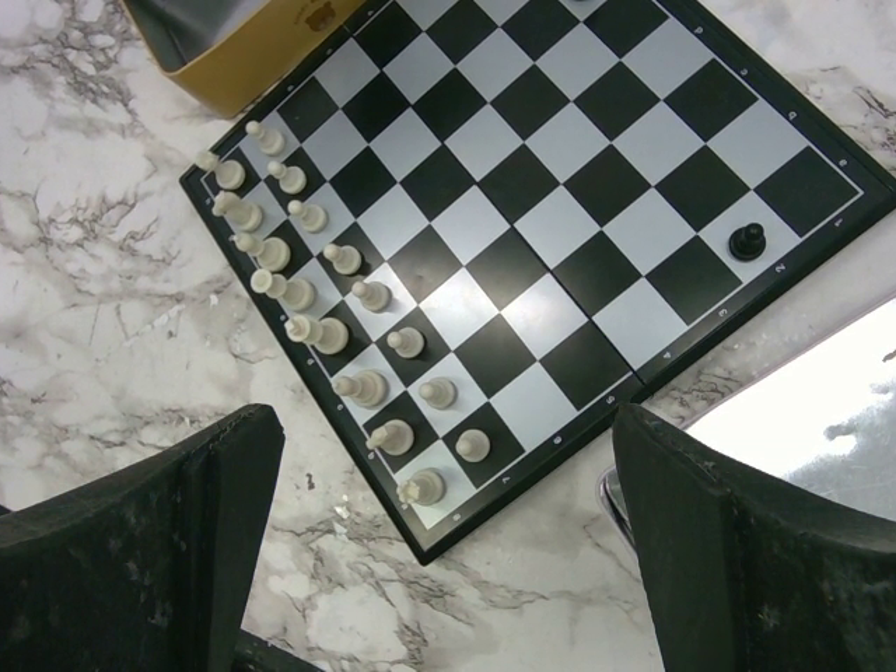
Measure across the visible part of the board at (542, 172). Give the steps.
Physical size ≈ 28.2 cm
Edges: (293, 363), (727, 32)
Size in the image = √((727 − 293)² + (363 − 32)²) = 546 px
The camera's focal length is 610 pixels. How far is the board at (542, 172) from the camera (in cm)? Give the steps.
Distance from the camera = focal length × physical size ÷ size in the image = 610 × 28.2 ÷ 546 = 31.5 cm
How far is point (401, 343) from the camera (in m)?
0.306
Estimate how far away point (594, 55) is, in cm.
31.2
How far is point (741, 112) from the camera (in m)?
0.288
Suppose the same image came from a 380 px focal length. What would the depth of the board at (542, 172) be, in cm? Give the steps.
Distance from the camera = focal length × physical size ÷ size in the image = 380 × 28.2 ÷ 546 = 19.6 cm
